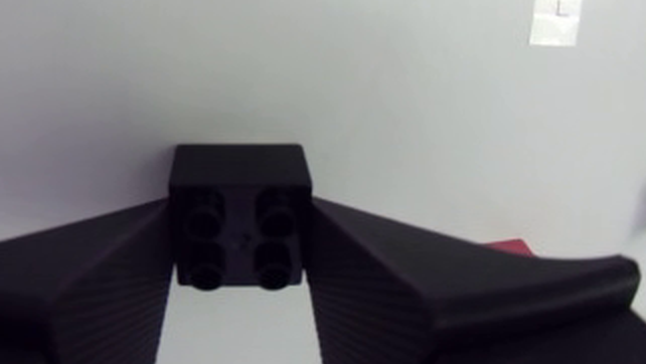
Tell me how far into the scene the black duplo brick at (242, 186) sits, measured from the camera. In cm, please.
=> approx. 9.8cm
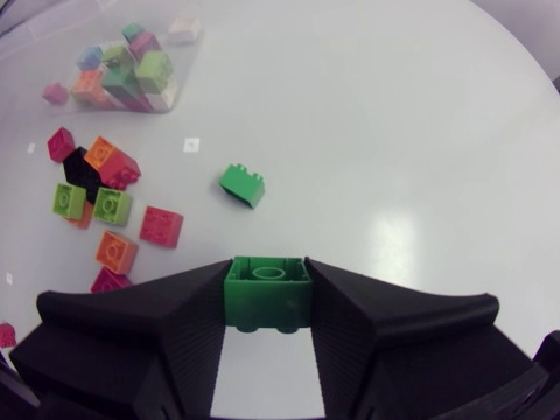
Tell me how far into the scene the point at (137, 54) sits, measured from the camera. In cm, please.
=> approx. 16.6cm
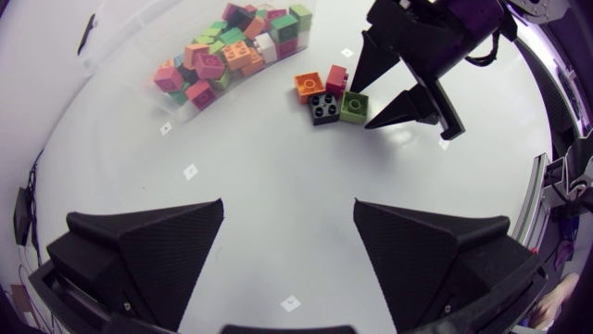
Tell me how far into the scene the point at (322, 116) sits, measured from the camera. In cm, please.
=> approx. 23.8cm
